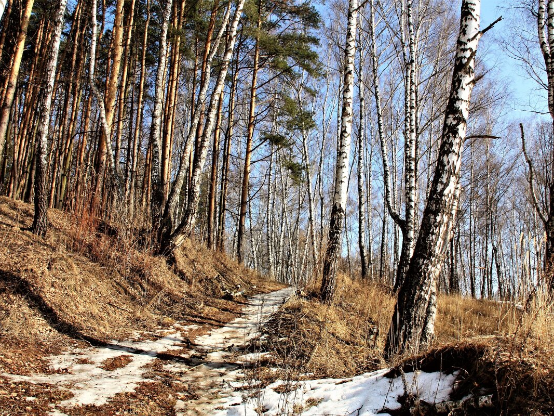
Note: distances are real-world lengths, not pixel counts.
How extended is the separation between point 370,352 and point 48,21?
48.0ft

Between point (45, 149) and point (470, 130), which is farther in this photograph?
point (470, 130)

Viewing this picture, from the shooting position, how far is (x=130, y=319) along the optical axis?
4670 mm

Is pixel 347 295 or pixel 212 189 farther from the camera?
pixel 212 189

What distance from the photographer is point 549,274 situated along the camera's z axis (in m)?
2.59

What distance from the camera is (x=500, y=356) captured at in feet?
6.83

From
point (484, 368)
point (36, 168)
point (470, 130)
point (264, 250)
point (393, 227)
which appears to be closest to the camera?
point (484, 368)

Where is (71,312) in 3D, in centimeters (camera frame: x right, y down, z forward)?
(-256, 130, 404)

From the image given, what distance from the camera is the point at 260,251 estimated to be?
36.4m

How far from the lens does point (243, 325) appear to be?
5.19 metres

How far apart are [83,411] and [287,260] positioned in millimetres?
23978

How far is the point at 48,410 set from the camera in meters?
2.15

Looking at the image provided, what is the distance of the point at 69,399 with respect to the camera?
2.35 meters

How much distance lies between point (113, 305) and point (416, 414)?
167 inches

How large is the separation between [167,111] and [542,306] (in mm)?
10110

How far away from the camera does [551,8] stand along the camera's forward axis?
23.6 ft

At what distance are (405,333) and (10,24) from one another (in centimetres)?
1522

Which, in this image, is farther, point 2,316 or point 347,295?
point 347,295

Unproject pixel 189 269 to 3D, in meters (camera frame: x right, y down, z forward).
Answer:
(-2.00, 1.40, 7.45)

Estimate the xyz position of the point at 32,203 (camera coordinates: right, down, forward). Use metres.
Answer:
(-6.07, -0.12, 8.05)

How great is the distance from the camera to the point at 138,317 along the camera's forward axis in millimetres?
4764

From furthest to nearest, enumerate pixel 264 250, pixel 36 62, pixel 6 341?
pixel 264 250 > pixel 36 62 > pixel 6 341

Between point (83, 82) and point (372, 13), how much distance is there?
997cm
